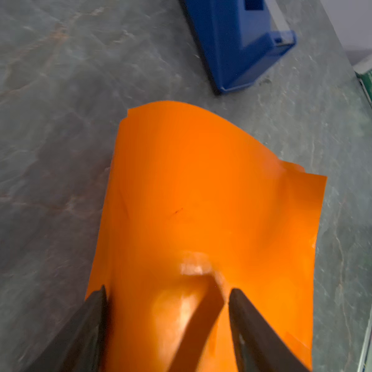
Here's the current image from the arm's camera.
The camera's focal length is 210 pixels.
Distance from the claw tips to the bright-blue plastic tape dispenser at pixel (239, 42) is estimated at 21 cm.
